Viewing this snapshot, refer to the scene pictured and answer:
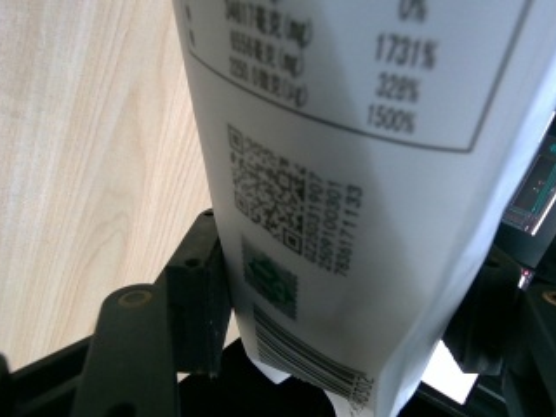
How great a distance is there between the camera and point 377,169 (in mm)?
50

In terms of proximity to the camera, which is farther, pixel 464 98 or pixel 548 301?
pixel 548 301

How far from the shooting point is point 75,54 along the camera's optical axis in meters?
0.17

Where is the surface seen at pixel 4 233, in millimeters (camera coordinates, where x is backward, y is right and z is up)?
(-176, -125, -12)

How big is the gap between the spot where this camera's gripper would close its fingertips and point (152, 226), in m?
0.18

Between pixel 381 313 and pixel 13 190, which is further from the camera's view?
pixel 13 190

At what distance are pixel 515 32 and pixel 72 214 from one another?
0.21 meters

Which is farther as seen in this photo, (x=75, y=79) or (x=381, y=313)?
(x=75, y=79)

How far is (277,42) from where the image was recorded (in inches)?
1.76

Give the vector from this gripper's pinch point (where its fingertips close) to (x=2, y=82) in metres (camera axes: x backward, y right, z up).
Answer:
(-0.037, -0.119, 0.055)

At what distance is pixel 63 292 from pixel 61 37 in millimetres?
139

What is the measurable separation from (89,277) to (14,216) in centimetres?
6.9

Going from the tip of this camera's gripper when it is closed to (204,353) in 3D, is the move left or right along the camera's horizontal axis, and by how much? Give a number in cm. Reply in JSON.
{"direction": "left", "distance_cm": 2.8}

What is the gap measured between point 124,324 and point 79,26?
15.2cm

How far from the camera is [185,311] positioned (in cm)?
7.7

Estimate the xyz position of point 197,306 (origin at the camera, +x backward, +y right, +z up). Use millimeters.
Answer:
(-77, -16, -20)

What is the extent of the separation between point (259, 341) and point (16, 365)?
198mm

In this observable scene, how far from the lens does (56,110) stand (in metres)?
0.17

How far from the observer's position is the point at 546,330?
2.36 inches

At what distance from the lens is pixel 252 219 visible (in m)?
0.07

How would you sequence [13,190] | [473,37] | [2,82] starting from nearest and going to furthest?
[473,37] < [2,82] < [13,190]

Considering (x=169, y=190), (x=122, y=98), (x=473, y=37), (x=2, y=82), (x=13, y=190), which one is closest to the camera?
(x=473, y=37)

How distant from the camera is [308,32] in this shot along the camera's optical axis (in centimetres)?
4.2

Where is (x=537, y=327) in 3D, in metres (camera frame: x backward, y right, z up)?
(-0.062, 0.044, -0.020)

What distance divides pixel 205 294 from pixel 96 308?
0.683 feet

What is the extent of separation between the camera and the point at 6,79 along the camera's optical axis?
0.15 m

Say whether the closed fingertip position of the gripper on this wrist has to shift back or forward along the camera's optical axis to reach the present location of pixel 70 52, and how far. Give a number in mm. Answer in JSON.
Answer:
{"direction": "forward", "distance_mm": 53}
